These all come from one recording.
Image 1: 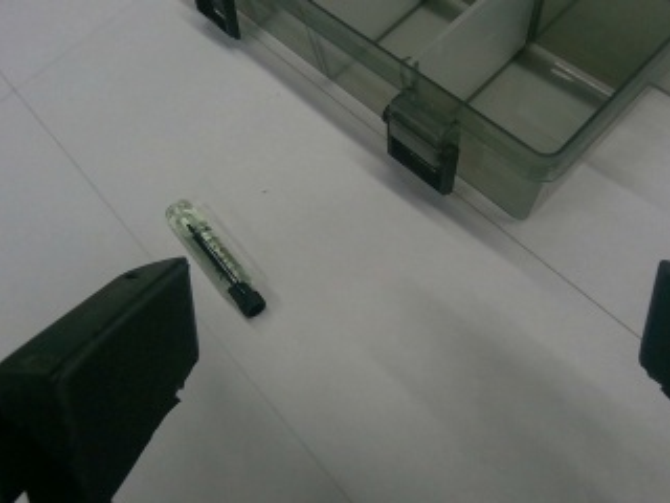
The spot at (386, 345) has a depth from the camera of 14 cm.
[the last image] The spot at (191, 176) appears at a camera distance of 18 cm.
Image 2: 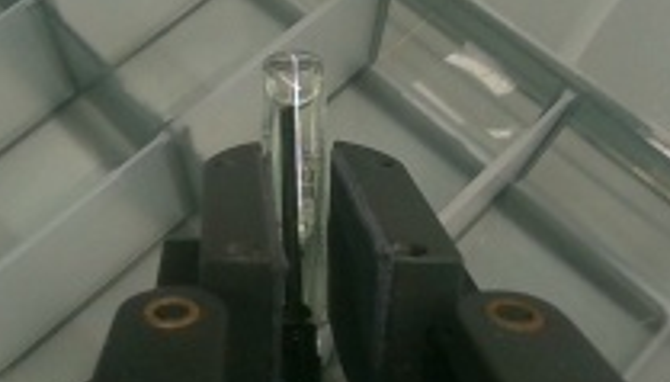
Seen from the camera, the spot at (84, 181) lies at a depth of 17 cm.
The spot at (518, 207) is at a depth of 18 cm.
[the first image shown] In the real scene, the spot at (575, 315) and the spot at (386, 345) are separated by 6 cm, point to point.
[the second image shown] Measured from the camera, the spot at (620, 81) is 20 cm away.
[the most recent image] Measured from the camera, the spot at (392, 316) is 7 cm away.
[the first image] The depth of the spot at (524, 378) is 13 cm.
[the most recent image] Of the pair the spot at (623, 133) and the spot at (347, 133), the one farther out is the spot at (347, 133).
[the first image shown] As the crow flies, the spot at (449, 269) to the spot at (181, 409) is 10 cm.
